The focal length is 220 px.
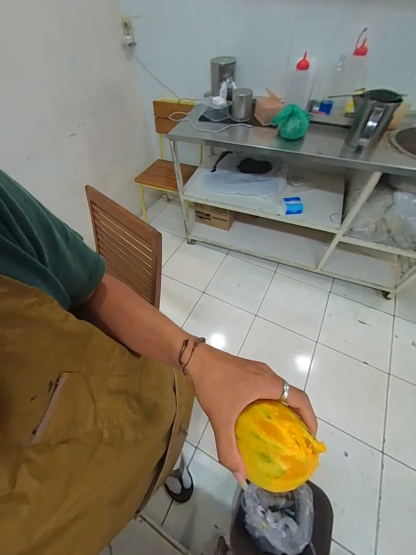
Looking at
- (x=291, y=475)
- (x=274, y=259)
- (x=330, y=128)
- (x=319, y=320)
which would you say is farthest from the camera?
(x=274, y=259)

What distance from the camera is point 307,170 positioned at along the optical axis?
153.6 centimetres

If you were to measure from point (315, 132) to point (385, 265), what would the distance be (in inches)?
39.21

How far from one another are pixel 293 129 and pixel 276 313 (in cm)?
106.4

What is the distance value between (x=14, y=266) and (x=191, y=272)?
5.308 ft

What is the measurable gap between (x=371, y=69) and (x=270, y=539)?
2151mm

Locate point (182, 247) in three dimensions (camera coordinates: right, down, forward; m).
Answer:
(-0.219, -0.260, 1.892)

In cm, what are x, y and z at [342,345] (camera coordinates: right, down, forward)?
(84.3, 42.4, 136.4)

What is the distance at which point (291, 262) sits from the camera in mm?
1613

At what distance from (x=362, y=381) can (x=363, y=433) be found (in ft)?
0.848

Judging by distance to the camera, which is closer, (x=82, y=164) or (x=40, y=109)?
(x=40, y=109)

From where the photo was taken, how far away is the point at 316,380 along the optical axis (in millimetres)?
1293

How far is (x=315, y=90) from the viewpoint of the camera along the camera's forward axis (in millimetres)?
1235

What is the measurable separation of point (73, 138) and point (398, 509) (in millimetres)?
2589

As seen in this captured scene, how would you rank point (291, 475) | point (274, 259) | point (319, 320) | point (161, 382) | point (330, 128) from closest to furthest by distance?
point (291, 475)
point (161, 382)
point (330, 128)
point (319, 320)
point (274, 259)

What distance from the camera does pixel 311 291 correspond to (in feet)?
5.209

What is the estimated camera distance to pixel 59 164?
1.536 m

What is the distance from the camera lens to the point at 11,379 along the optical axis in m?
0.164

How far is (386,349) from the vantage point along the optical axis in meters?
1.315

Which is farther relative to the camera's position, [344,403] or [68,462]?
[344,403]

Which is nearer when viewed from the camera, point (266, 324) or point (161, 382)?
point (161, 382)

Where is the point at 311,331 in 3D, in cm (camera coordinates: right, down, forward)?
(67.8, 35.1, 143.2)

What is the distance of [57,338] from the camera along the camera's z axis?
0.648ft
